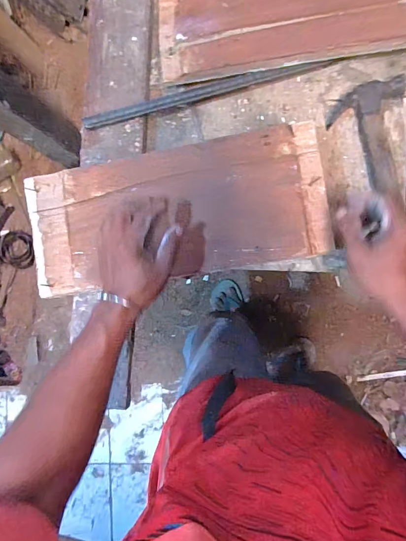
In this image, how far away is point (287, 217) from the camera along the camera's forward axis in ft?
1.646

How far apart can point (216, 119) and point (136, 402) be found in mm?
1083

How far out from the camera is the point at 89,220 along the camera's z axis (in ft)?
1.812

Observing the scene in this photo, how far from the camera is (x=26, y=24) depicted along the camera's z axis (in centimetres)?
133.2

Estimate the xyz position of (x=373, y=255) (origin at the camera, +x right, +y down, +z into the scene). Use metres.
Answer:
(0.189, -0.017, 0.396)

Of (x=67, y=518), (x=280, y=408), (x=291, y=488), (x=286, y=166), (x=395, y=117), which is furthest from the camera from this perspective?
(x=67, y=518)

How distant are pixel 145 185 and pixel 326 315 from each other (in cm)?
85.7

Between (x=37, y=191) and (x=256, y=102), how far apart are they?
0.385 metres

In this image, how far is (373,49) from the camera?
0.517 m

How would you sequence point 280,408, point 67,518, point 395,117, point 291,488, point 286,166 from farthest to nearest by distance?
point 67,518
point 395,117
point 286,166
point 280,408
point 291,488

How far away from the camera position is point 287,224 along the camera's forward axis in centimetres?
50.1

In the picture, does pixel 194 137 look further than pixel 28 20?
No

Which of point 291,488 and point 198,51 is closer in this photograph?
point 291,488

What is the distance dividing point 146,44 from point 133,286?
1.408 ft

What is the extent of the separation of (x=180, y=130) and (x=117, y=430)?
1.143 meters

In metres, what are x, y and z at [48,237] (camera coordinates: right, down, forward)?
(-0.243, -0.052, 0.563)

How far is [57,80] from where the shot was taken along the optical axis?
1.349 metres

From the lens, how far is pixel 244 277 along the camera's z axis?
119.7 centimetres

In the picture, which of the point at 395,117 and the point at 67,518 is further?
the point at 67,518

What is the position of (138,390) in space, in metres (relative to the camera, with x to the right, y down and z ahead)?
(-0.242, 0.448, 1.335)

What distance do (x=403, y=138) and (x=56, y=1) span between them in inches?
46.38

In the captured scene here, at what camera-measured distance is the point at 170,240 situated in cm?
47.0

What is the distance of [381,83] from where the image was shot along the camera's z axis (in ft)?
1.790
